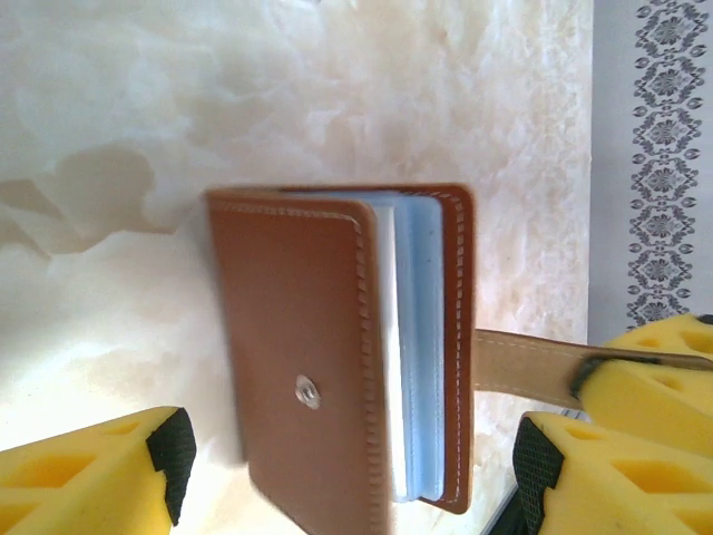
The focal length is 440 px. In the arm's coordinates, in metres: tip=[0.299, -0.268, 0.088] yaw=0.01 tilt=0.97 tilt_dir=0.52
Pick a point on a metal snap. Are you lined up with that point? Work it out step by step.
Metal snap: pixel (305, 390)
Where the gripper would land if lowered vertically: (171, 371)
Gap right in the picture ≈ 0.013 m
Gap up in the picture ≈ 0.000 m
Picture right, in the arm's axes = (cos(yaw), sin(yaw)) = (cos(0.01), sin(0.01)) = (1.000, 0.010)
Picture up, in the arm's axes = (-sin(yaw), cos(yaw)) = (-0.010, 1.000)
Move = gap right · picture right + gap up · picture up = 0.013 · (1.000, 0.010) + 0.000 · (-0.010, 1.000) = (0.013, 0.000) m
New position = tip + move = (0.299, -0.268) + (0.013, 0.000) = (0.312, -0.268) m
Length of the move = √(0.013² + 0.000²) = 0.013 m
Lined up (within 0.02 m)? 0.013 < 0.02, so yes
